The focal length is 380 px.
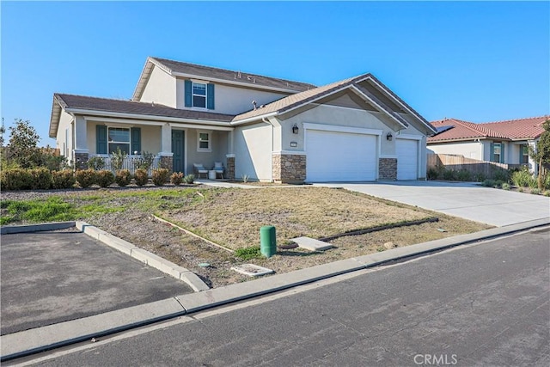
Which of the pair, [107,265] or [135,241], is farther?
[135,241]

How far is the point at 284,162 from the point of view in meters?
17.6

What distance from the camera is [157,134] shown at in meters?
20.5

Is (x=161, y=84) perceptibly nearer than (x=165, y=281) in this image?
No

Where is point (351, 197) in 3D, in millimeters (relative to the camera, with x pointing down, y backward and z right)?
(500, -13914, 2795)

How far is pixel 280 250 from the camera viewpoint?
738cm

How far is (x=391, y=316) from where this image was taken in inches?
177

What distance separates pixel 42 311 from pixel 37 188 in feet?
32.4

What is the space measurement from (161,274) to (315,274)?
8.04 ft

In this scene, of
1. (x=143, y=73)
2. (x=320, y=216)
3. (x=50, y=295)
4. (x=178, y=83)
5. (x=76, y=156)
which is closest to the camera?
(x=50, y=295)

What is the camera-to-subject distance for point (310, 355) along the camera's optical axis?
3594 mm

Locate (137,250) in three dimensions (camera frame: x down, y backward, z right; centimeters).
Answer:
(124, -711, -254)

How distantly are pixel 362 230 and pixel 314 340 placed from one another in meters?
5.55

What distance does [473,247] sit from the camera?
8.34 metres

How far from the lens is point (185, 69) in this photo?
2205 cm

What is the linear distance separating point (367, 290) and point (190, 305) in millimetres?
2480

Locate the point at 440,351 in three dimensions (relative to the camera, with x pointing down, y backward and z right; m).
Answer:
(1.61, -3.69, 1.59)

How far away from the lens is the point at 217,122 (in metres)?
20.1

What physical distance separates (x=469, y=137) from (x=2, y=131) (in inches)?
1190

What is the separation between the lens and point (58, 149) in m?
25.8

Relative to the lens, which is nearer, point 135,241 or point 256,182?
point 135,241

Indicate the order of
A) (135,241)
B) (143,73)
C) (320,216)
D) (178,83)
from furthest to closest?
(143,73) → (178,83) → (320,216) → (135,241)

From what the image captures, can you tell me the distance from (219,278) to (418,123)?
71.3 ft
